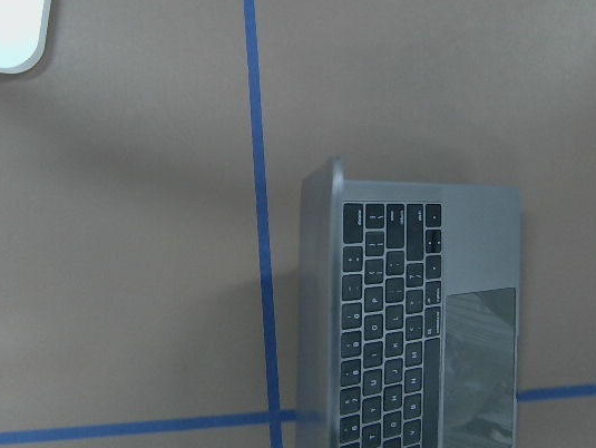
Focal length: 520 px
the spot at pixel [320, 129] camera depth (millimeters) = 456
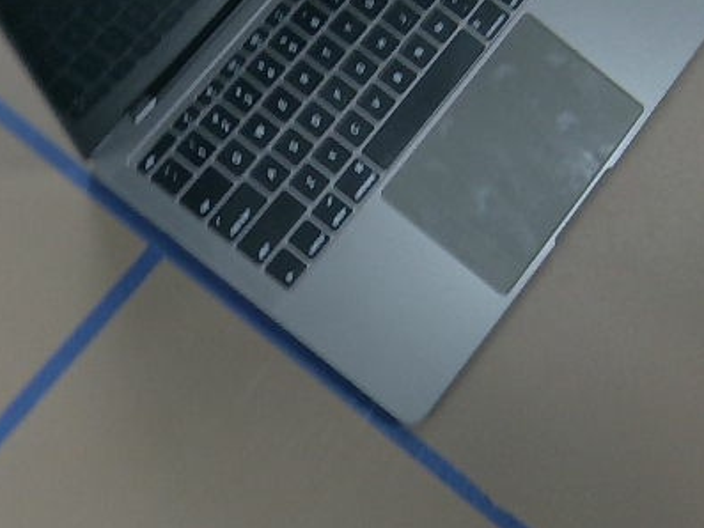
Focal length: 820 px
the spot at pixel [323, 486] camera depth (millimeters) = 411
